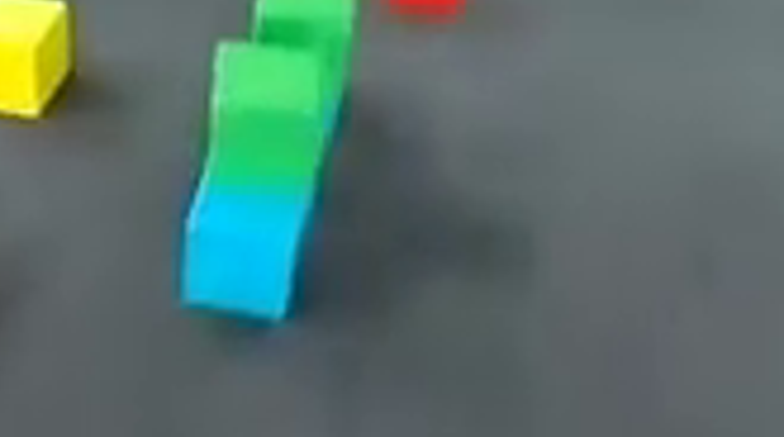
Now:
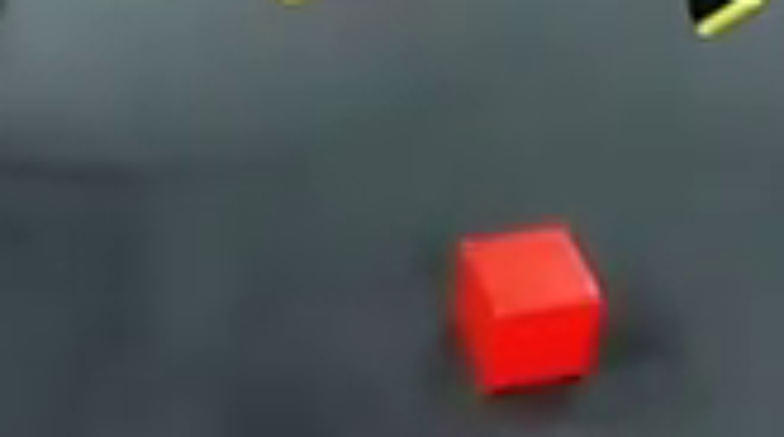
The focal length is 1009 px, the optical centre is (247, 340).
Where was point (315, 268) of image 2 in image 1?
out of view
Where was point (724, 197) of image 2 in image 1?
out of view
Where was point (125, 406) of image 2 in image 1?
out of view
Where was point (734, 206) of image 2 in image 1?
out of view
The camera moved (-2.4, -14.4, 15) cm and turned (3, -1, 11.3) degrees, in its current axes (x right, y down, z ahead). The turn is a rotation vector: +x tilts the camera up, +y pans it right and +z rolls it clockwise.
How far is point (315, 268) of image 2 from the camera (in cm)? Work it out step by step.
In image 1: out of view, so can't triangulate
Depth ≈ 30.1 cm
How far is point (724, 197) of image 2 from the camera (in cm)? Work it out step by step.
In image 1: out of view, so can't triangulate
Depth ≈ 31.1 cm
